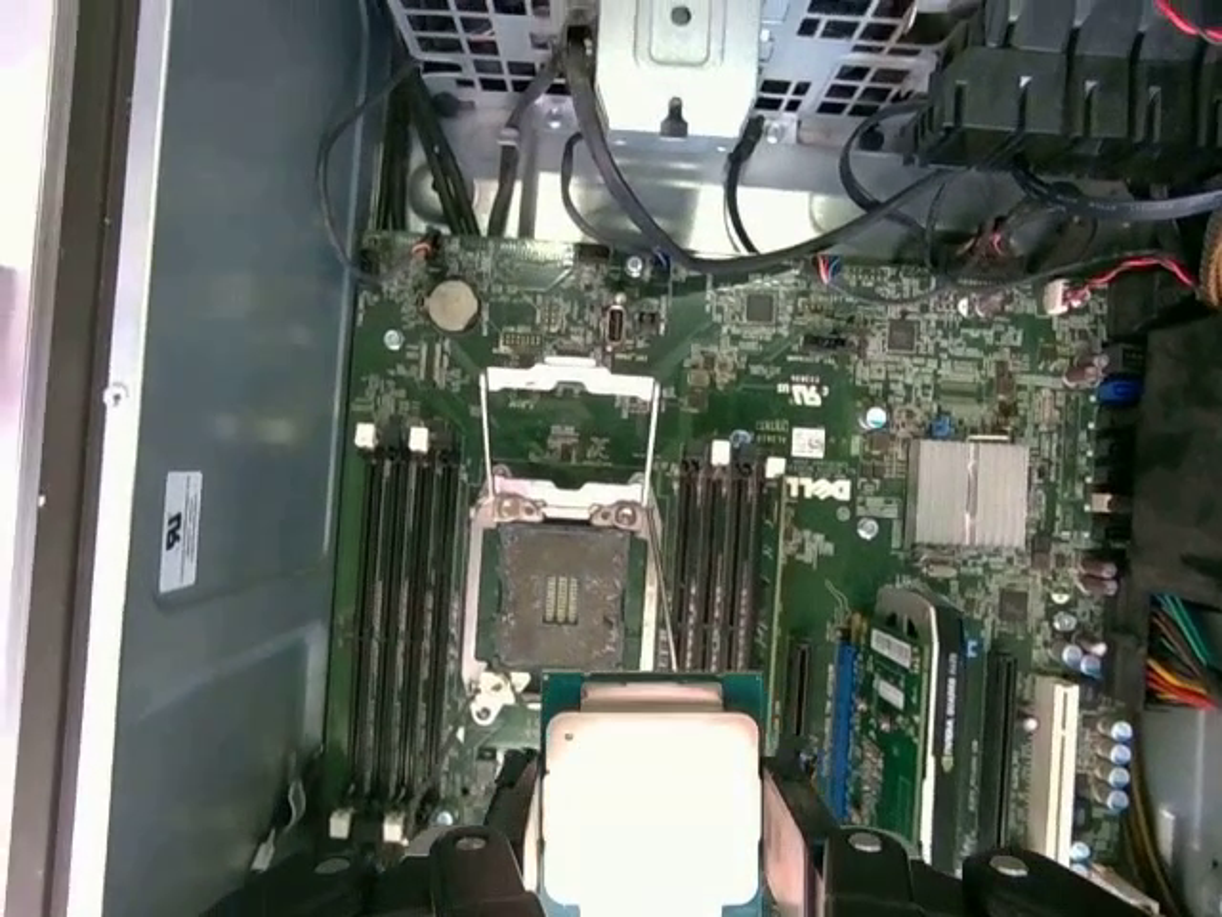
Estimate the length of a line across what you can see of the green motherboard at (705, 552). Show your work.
True size ≈ 29.8 cm
Endpoints: (338, 531), (1076, 574)
Size in the image = √((1076 − 338)² + (574 − 531)²) = 739 px
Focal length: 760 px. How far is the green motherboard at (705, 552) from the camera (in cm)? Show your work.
Distance = focal length × true size / size in the image = 760 × 29.8 / 739 = 30.6 cm
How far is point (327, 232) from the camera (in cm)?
27.3
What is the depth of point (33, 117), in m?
0.322
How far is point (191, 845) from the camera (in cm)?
20.9
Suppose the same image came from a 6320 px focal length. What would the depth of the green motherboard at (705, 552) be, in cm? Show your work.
Distance = focal length × true size / size in the image = 6320 × 29.8 / 739 = 254.9 cm
